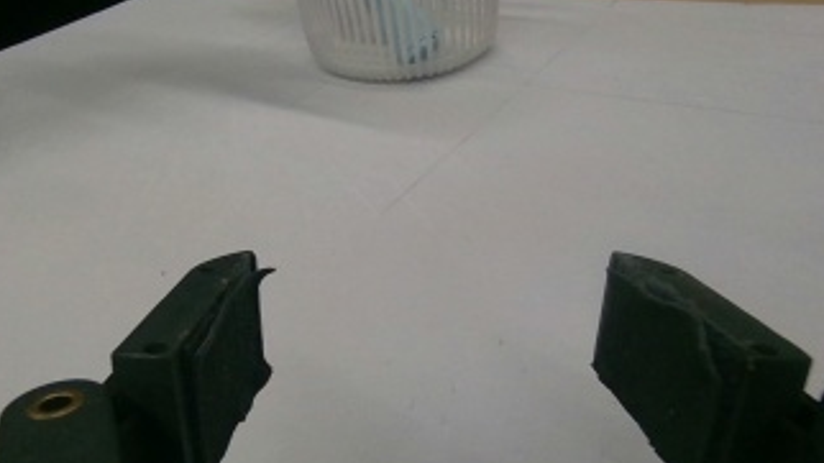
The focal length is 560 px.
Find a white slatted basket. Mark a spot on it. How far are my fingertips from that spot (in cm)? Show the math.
Where the fingertips would meet: pixel (429, 308), depth ≈ 11.2 cm
White slatted basket: pixel (400, 24), depth ≈ 30.3 cm
Ahead = object depth − fingertip depth = 30.3 − 11.2 = 19.1 cm
Right of the fingertips ≈ -0.1 cm
Down from the fingertips ≈ -14.4 cm
Total distance = √(ahead² + right² + down²) = √(19.1² + (-0.1)² + (-14.4)²) = 23.9 cm
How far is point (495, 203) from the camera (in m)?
0.229
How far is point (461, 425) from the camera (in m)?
0.154
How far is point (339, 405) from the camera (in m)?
0.165
